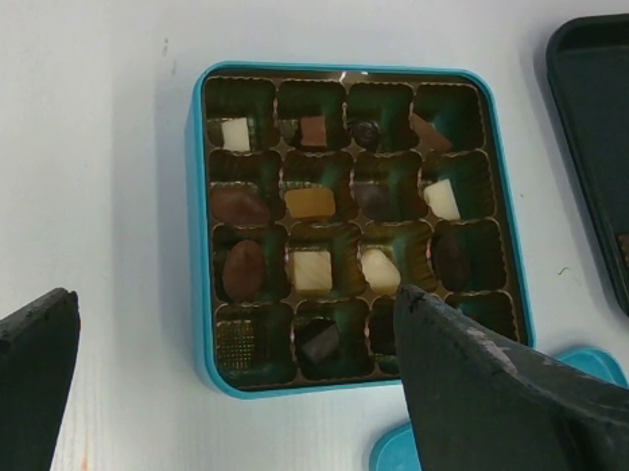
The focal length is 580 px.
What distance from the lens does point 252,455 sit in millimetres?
333

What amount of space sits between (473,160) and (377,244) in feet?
0.254

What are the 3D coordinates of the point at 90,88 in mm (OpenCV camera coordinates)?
(-142, -93, 352)

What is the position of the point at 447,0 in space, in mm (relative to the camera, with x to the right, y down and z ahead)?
(98, -176, 446)

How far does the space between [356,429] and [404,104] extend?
19.9 centimetres

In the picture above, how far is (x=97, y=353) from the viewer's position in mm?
320

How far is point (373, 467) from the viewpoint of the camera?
1.150 ft

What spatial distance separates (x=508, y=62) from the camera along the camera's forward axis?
449mm

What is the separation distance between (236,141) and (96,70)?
0.110 meters

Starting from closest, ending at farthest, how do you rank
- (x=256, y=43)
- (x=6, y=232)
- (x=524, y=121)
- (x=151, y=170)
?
(x=6, y=232) < (x=151, y=170) < (x=256, y=43) < (x=524, y=121)

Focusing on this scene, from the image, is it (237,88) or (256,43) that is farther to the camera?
(256,43)

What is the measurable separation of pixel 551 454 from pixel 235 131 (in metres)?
0.280

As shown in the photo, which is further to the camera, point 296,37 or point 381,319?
point 296,37

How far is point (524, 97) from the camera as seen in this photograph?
44.5 cm

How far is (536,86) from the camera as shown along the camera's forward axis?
1.479ft

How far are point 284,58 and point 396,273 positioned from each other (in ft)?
0.537

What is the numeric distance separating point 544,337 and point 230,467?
0.731 ft

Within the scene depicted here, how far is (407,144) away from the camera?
14.39 inches

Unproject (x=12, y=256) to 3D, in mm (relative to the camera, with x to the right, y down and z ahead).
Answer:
(-174, 12, 317)

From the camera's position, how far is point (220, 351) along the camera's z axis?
318 mm

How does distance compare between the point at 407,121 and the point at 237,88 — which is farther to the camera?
the point at 407,121

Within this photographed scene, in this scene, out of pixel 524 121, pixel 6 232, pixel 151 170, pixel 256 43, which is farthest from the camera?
pixel 524 121

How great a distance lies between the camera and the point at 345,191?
35.4cm
